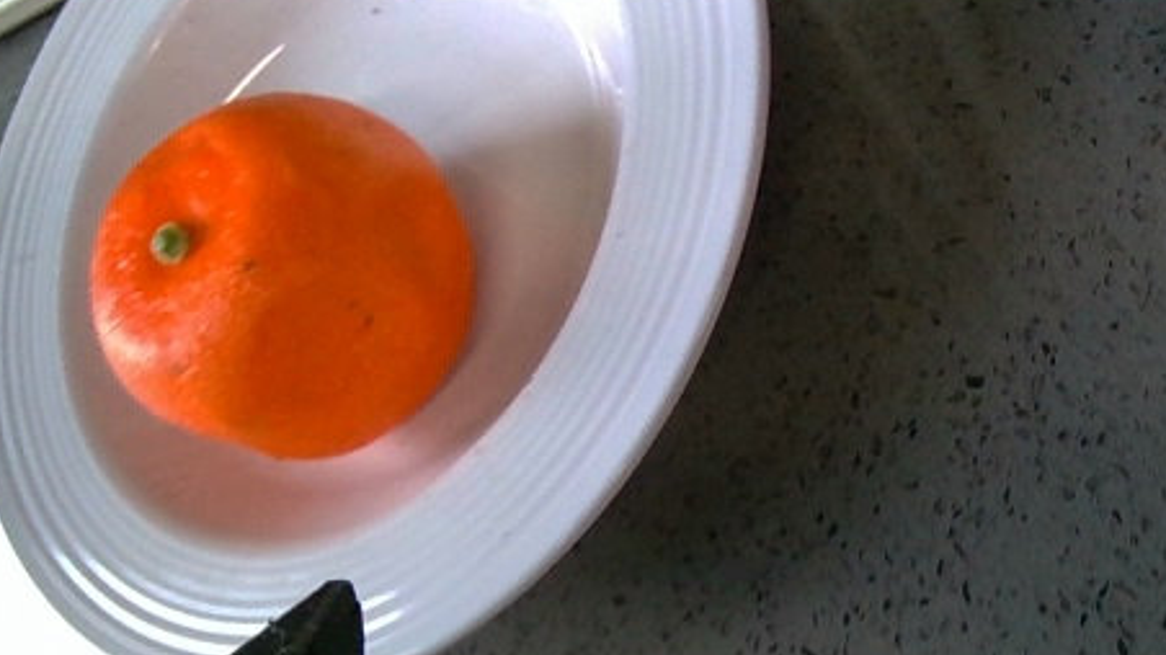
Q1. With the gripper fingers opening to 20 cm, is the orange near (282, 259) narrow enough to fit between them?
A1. Yes

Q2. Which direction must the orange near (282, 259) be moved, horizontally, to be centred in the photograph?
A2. right

